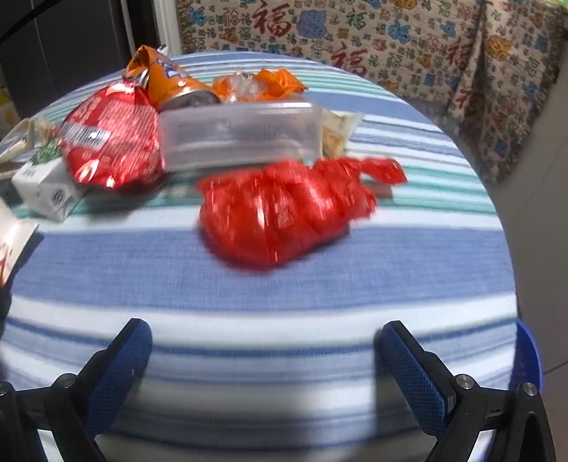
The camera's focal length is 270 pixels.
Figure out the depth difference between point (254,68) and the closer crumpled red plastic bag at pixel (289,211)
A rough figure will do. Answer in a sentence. The depth gap between the crumpled red plastic bag at pixel (289,211) and the farther point (254,68) is 0.23 meters.
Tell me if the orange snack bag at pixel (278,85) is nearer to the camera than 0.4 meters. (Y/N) Y
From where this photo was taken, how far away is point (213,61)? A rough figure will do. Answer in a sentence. The estimated depth of point (213,61) from the camera is 0.37 meters.
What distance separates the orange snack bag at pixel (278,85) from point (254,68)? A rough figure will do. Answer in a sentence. The segment joining the orange snack bag at pixel (278,85) and point (254,68) has a length of 0.23 meters.
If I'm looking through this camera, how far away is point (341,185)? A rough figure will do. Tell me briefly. Along the camera's viewing axis, point (341,185) is 0.12 meters out.
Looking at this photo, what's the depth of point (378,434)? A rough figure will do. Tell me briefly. The photo places point (378,434) at a depth of 0.09 meters.
